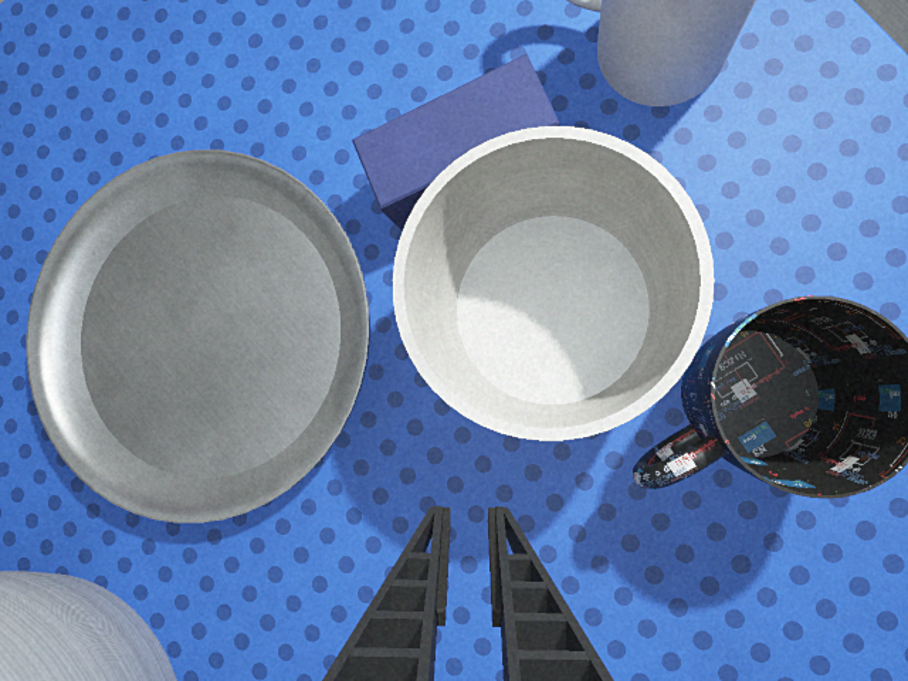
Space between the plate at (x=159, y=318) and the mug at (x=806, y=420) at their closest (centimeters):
14.1
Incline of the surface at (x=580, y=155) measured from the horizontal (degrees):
89
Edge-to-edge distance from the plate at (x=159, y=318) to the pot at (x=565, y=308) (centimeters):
3.7
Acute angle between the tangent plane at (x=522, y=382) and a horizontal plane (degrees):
0
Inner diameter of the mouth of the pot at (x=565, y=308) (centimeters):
11.4
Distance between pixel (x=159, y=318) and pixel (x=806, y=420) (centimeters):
35.5
